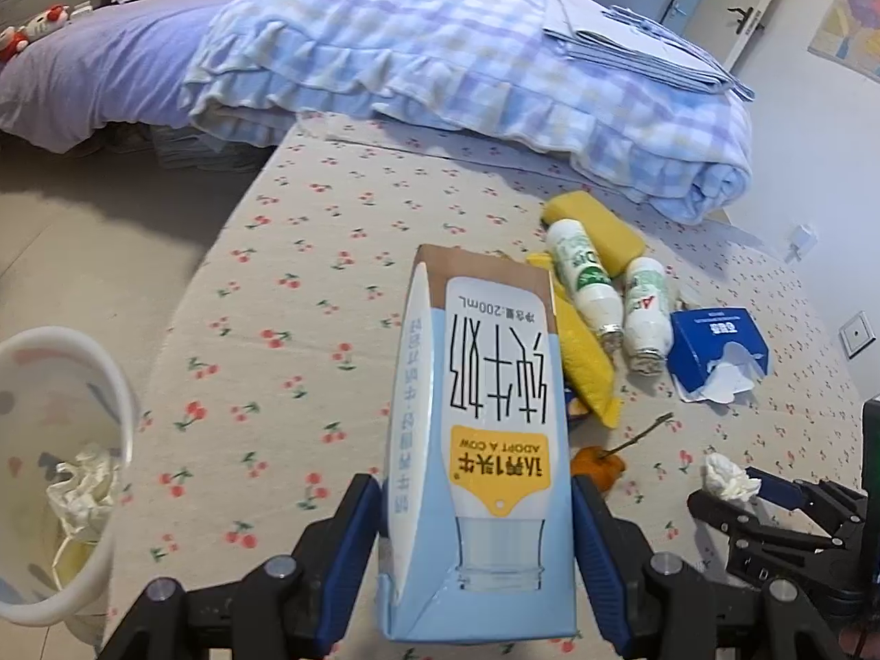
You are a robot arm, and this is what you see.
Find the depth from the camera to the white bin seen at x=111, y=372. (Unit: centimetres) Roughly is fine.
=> 18 cm
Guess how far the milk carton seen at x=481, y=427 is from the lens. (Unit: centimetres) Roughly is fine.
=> 11 cm
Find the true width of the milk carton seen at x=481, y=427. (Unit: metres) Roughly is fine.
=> 0.05 m
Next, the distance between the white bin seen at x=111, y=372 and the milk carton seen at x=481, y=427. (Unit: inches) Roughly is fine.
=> 9 in
